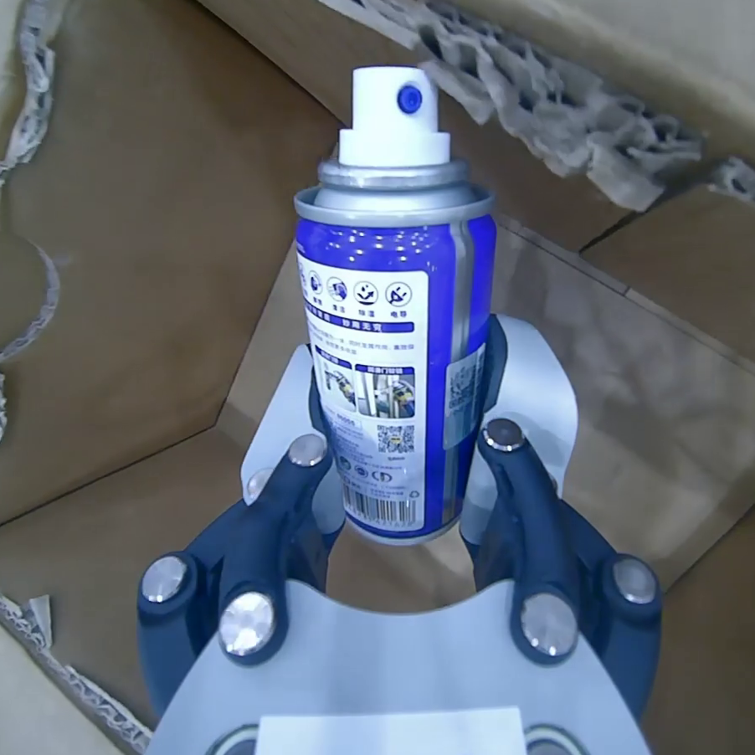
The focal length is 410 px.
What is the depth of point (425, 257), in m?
0.07
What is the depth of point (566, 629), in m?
0.06
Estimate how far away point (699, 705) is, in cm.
16.0
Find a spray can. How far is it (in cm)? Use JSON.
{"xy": [394, 236], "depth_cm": 7.3}
